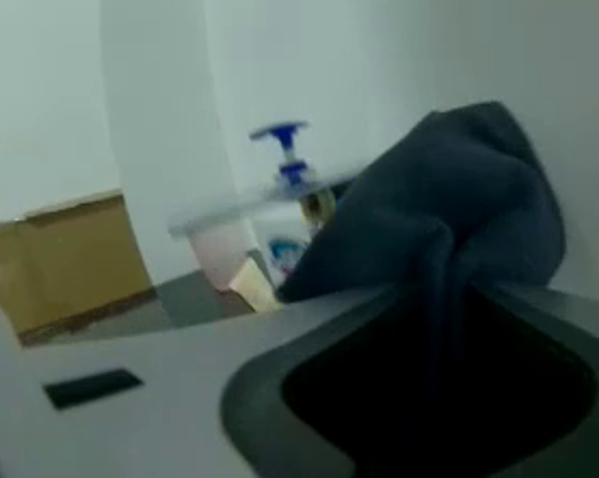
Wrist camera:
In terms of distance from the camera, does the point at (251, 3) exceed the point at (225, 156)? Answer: Nope
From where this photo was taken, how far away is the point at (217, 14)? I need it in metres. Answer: 0.505 m
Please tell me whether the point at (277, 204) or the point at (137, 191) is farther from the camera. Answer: The point at (137, 191)
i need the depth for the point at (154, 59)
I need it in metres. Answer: 0.580 m
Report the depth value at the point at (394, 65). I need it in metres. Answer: 0.182 m
